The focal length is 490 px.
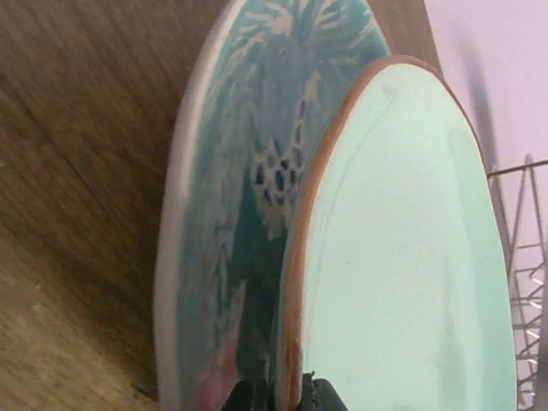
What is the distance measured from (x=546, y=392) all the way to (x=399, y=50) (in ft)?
0.889

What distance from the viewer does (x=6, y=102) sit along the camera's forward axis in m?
0.133

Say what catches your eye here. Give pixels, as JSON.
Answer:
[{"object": "teal-patterned plate", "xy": [232, 202]}]

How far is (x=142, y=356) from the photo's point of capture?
0.545ft

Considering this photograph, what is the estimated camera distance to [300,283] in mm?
87

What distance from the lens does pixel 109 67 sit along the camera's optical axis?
162mm

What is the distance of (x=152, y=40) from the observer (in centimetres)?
17.8

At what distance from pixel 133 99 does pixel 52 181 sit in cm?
4.3

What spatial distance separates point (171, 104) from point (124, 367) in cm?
9.5

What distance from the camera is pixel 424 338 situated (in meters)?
0.174

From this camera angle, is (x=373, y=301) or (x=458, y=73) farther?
(x=458, y=73)

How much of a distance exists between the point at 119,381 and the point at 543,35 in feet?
1.482

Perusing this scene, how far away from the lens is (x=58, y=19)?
0.484 feet

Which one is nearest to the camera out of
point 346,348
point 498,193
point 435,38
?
point 346,348

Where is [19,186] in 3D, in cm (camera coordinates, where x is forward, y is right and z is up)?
(13.5, -7.0, 0.5)

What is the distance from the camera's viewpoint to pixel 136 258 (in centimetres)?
16.7

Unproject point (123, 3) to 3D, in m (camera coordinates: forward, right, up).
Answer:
(0.168, -0.050, 0.068)

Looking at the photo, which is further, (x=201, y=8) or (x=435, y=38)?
(x=435, y=38)
